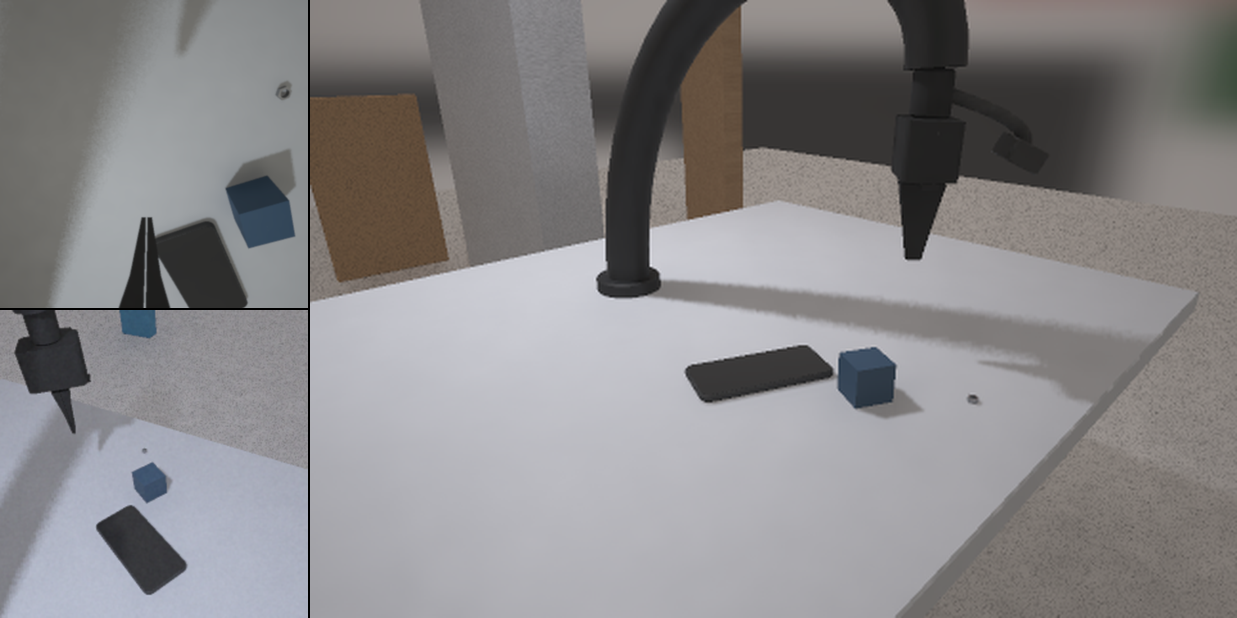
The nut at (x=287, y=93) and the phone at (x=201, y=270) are 20.5 centimeters apart.
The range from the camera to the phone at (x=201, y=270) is 28.6 centimeters.
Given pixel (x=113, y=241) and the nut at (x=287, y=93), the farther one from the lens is pixel (x=113, y=241).
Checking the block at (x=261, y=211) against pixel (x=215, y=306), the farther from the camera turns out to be pixel (x=215, y=306).
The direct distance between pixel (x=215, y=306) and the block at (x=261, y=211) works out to 17.5 centimeters.
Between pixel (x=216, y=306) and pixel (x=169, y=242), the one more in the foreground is pixel (x=169, y=242).
